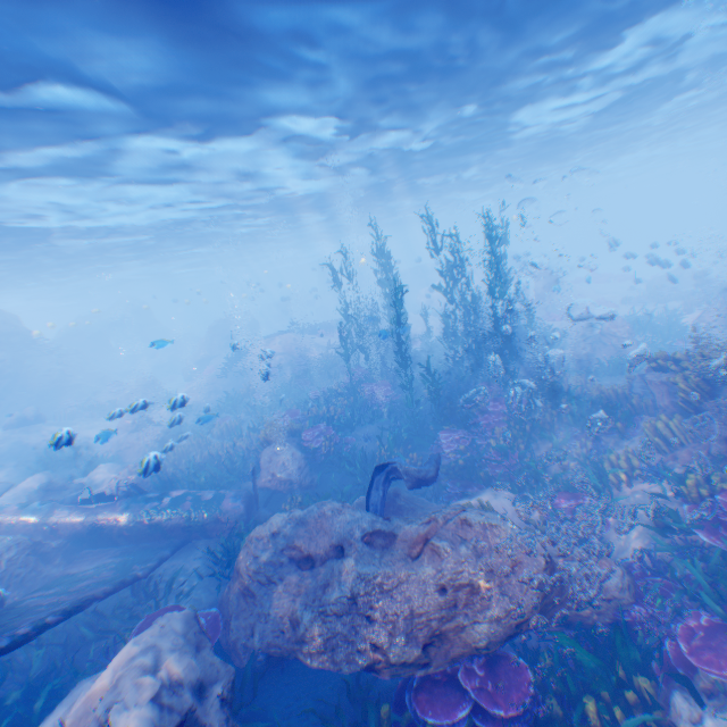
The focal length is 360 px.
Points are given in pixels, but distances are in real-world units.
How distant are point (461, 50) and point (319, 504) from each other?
14.4m

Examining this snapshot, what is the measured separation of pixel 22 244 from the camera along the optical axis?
22.7 m

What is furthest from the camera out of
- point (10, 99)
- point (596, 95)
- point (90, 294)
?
point (90, 294)

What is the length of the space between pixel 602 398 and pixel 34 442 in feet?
86.6

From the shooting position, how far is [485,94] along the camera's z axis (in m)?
15.5

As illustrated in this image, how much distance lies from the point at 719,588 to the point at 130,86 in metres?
17.1

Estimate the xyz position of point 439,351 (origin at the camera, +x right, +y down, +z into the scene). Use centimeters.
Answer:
(492, -78, 2367)

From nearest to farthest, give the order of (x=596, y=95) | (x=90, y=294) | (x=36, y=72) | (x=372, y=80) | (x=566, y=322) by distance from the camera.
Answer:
(x=36, y=72) < (x=372, y=80) < (x=596, y=95) < (x=566, y=322) < (x=90, y=294)

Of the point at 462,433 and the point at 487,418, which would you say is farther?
the point at 462,433

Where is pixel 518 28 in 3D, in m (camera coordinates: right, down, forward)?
(4.84, -10.44, 11.34)

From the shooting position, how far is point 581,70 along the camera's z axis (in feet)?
49.9

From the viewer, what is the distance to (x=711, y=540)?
630cm

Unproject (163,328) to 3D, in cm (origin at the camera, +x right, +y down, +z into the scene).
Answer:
(-2689, -465, 4875)

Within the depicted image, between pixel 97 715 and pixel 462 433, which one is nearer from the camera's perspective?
pixel 97 715

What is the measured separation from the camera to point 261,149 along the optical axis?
16.2 metres

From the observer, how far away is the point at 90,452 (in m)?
19.2

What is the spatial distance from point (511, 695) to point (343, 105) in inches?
673

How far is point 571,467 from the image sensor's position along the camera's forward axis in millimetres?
10164

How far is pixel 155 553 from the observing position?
31.2 ft

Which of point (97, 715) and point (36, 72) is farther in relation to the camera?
point (36, 72)

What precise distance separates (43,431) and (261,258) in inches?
1609

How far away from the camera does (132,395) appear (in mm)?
27609

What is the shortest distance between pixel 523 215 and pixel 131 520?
8812 centimetres
